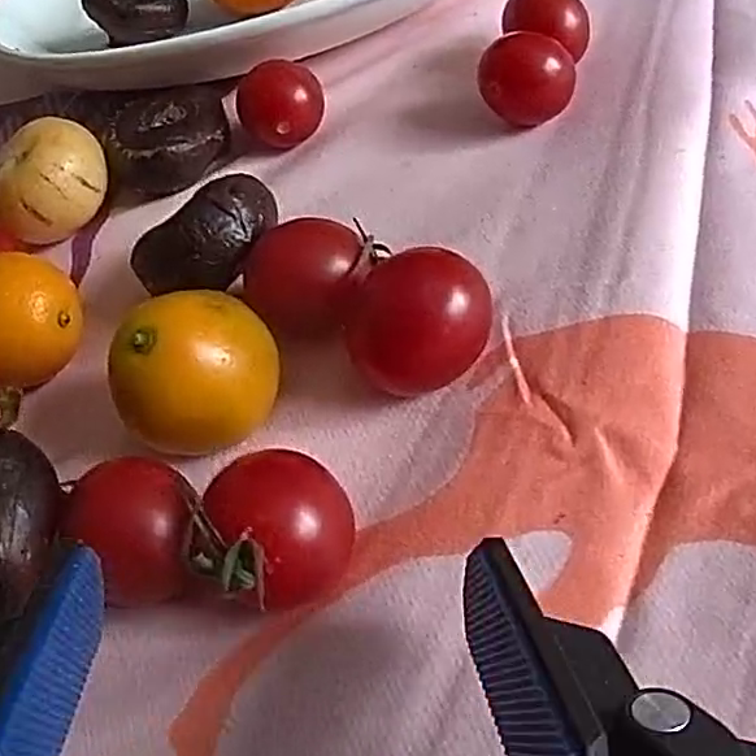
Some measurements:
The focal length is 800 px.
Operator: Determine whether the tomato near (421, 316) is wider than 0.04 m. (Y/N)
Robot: N
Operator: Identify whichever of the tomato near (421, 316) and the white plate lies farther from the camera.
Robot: The white plate
